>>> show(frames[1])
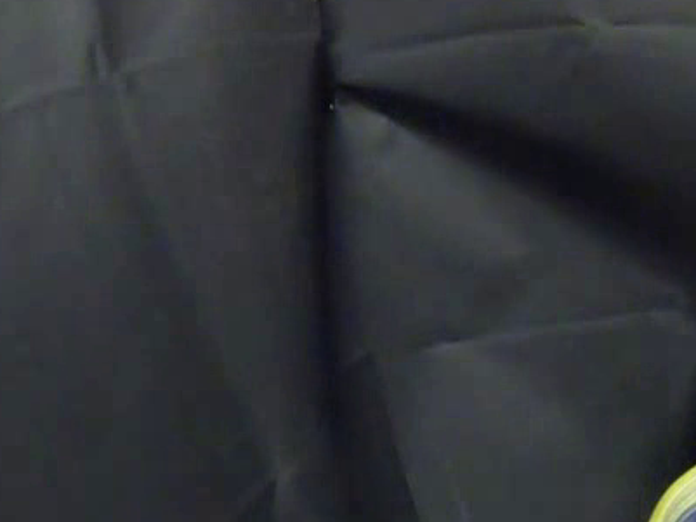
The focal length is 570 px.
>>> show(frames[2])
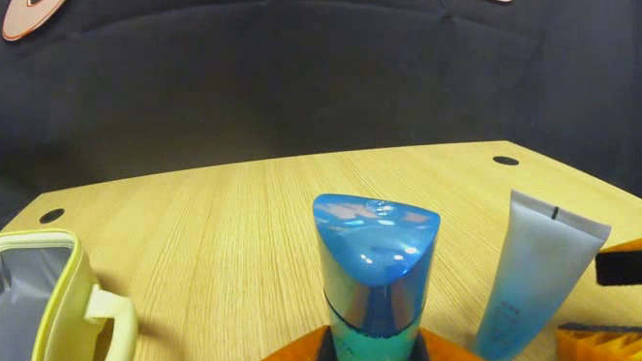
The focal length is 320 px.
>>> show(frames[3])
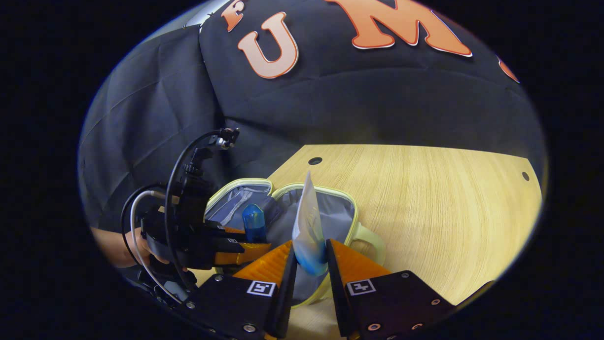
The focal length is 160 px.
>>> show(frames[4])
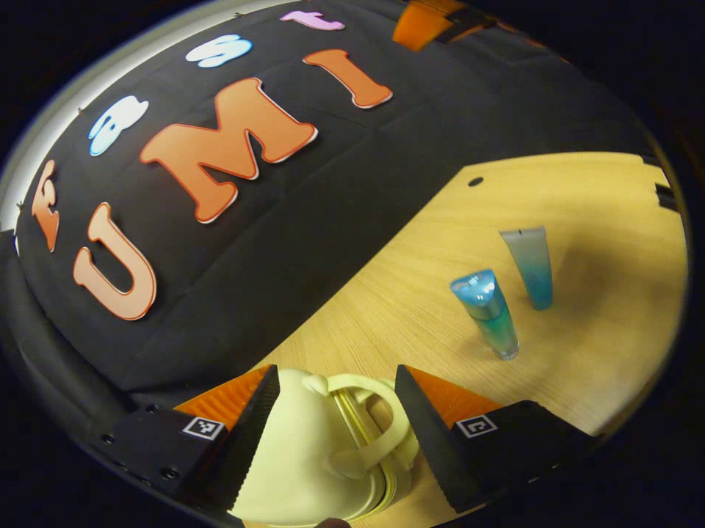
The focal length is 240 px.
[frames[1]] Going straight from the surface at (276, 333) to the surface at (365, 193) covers 7.0 inches.
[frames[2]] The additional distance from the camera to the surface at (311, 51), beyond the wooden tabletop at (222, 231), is 4.7 inches.
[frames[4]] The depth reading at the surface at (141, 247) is 16.6 inches.
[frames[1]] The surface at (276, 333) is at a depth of 19.9 inches.
